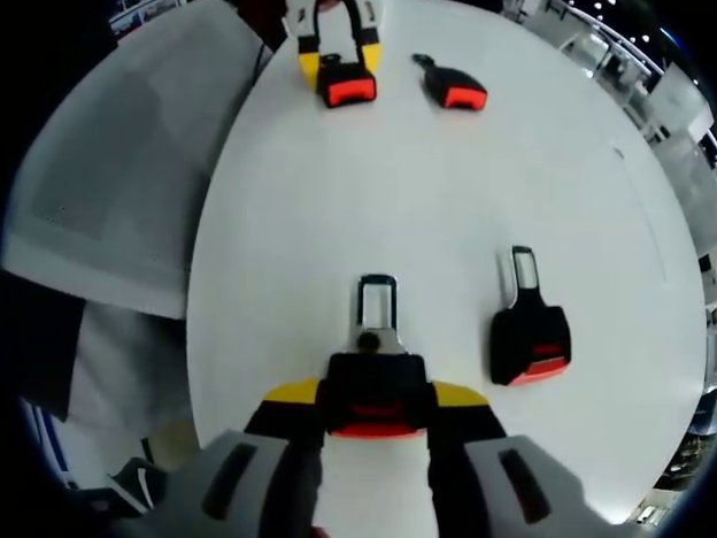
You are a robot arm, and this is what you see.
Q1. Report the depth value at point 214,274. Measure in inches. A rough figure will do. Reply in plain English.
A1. Point 214,274 sits about 6 inches away.

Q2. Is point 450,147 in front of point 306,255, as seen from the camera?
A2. No

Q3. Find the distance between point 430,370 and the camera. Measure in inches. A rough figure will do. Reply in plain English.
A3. 5 inches.

